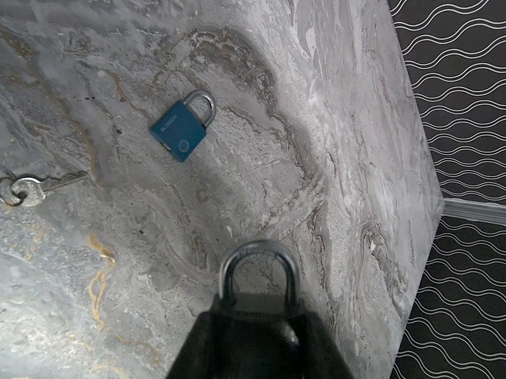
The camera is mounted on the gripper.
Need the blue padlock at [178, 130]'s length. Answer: 2.5 inches.
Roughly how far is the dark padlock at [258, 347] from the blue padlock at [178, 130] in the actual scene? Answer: 7.1 inches.
